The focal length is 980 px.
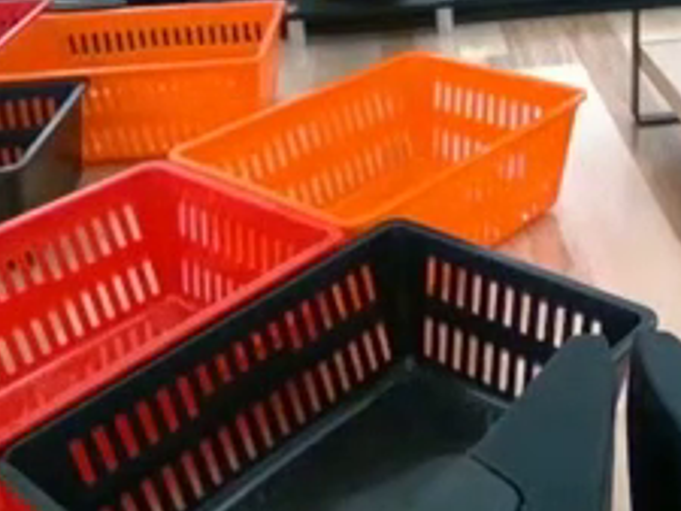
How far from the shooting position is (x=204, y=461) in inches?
13.19

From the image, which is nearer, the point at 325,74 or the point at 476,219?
the point at 476,219

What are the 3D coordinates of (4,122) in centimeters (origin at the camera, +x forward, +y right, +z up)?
(57.4, -18.0, 7.4)

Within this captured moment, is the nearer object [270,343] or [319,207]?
[270,343]

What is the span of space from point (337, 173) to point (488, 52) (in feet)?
0.767

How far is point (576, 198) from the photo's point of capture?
49.9 centimetres

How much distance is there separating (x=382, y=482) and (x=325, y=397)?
44 mm

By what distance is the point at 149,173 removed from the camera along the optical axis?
43.2cm

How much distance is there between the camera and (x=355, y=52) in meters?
0.738

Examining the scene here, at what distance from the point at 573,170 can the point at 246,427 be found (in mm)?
264

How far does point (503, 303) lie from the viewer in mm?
342

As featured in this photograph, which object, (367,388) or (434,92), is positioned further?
(434,92)

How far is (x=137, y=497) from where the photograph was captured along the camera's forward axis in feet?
1.049

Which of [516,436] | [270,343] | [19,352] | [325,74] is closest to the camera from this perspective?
[516,436]

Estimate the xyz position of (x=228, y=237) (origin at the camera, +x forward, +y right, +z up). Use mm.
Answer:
(419, -44, 8)

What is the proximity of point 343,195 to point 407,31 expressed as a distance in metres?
0.279

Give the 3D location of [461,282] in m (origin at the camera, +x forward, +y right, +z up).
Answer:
(0.355, 0.045, -0.010)

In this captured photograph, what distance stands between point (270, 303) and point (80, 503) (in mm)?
83

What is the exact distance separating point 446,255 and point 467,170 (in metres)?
0.074

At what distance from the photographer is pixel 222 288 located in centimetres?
43.7

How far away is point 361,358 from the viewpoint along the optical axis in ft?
1.231

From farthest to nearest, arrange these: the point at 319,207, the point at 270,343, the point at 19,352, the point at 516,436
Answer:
1. the point at 319,207
2. the point at 19,352
3. the point at 270,343
4. the point at 516,436

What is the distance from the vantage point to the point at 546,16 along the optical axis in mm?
777
